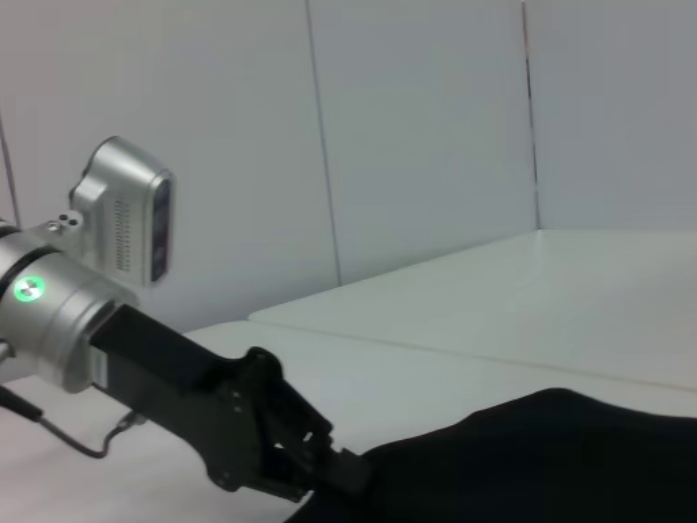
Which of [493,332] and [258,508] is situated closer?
[258,508]

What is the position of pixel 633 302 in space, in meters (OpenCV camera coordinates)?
(0.277, 0.040, 0.804)

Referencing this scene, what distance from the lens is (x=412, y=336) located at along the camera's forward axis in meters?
0.773

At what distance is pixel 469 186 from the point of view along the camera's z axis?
1228 mm

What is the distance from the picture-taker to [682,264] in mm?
952

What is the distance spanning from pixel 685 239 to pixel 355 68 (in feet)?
1.630

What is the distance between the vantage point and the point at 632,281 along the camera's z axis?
895 mm

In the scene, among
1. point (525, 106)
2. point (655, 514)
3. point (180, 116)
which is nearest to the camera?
point (655, 514)

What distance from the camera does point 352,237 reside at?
1106 mm

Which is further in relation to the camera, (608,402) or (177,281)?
(177,281)

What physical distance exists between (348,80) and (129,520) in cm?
74.4

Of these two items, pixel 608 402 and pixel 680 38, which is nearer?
pixel 608 402

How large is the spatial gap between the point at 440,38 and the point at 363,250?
328mm

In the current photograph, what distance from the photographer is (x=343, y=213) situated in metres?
1.094

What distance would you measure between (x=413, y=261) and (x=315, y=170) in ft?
0.692

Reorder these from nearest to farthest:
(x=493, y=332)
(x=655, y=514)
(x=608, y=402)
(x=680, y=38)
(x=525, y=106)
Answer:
(x=655, y=514)
(x=608, y=402)
(x=493, y=332)
(x=680, y=38)
(x=525, y=106)

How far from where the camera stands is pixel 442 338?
0.749 m

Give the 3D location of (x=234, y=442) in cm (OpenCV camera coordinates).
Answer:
(-5.4, 8.5, 38.9)

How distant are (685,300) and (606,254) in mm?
281

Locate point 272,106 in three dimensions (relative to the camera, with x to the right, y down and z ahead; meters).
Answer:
(-0.094, -0.192, 1.019)

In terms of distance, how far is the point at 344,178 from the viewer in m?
1.092

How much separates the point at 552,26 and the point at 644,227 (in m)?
0.327

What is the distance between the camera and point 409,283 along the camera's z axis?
1.035 m
